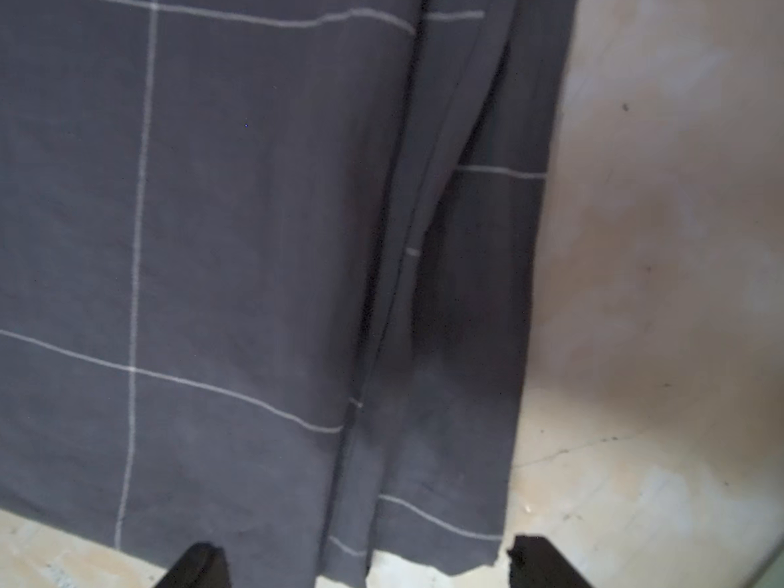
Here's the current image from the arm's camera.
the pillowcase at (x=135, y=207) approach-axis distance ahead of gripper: 6 cm
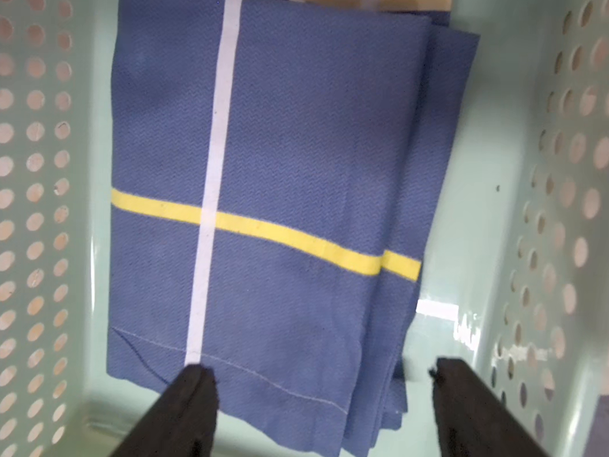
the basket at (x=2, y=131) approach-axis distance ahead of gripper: 10 cm
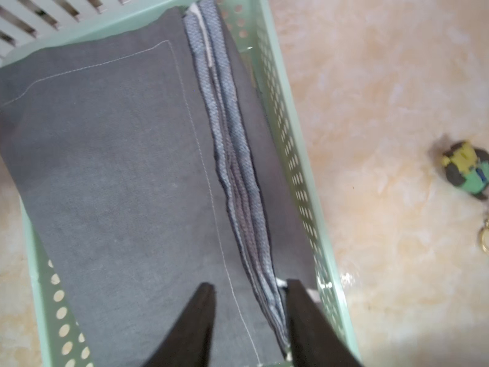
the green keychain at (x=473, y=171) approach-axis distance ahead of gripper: 12 cm
